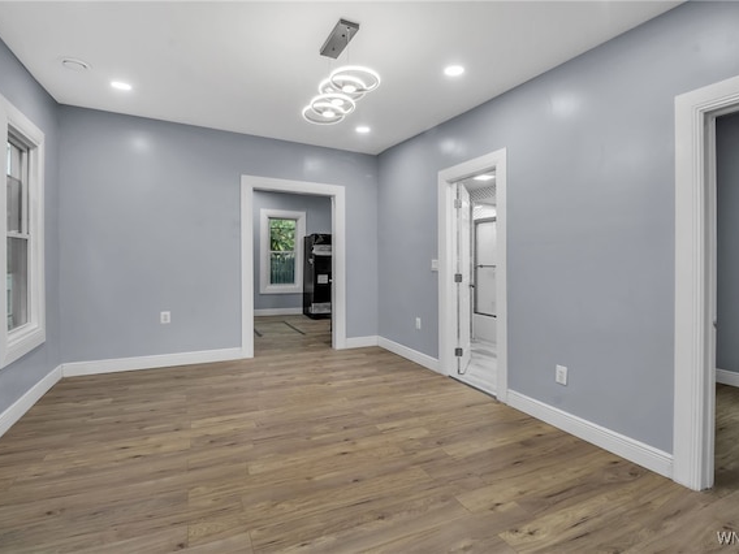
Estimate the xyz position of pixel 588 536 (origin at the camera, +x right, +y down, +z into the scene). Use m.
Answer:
(0.93, 1.11, 1.68)

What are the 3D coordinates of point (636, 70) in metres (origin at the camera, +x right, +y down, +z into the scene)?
(1.59, -1.22, 2.33)

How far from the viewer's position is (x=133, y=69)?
3077 mm

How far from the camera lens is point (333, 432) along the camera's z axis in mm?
2741

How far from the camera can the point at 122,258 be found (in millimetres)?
4131

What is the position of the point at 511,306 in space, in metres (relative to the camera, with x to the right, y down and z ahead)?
(1.16, 0.24, 3.22)

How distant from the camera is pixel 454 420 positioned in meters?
2.93

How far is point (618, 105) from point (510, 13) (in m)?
0.87

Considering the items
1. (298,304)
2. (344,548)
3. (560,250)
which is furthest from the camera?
(298,304)

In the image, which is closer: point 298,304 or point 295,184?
point 295,184

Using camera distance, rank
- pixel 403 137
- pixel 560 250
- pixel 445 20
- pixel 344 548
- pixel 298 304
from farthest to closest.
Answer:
pixel 298 304 > pixel 403 137 > pixel 560 250 > pixel 445 20 > pixel 344 548

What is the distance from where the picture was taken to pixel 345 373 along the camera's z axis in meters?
4.12

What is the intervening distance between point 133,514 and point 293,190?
374cm

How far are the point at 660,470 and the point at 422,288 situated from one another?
8.90 feet

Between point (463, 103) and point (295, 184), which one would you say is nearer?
point (463, 103)

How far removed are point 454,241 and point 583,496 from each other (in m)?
2.58

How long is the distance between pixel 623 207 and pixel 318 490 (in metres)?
2.39

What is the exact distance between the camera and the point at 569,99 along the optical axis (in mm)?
2751

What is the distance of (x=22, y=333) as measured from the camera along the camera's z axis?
3.08 m

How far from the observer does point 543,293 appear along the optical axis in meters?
2.96

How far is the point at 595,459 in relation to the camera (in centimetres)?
234

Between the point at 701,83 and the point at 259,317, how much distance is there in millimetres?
7449

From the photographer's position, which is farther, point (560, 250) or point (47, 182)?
point (47, 182)
